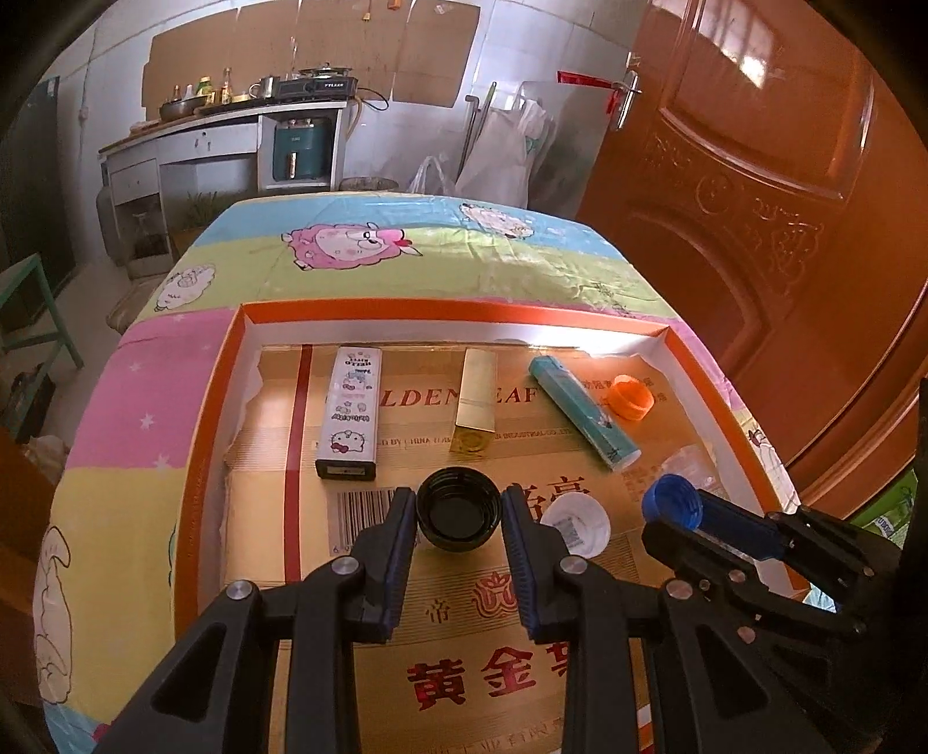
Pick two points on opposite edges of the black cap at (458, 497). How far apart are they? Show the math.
Actual size ≈ 3.1 cm
Endpoints: (458, 466), (458, 552)
Apparent size = 552 - 466 = 86 px
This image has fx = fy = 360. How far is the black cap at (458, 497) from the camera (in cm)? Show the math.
Depth = focal length · actual size / apparent size = 360 · 3.1 / 86 = 13.0 cm
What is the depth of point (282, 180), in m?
1.17
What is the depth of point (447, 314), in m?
0.20
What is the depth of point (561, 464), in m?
0.17
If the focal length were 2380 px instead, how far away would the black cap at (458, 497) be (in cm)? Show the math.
Depth = focal length · actual size / apparent size = 2380 · 3.1 / 86 = 85.8 cm
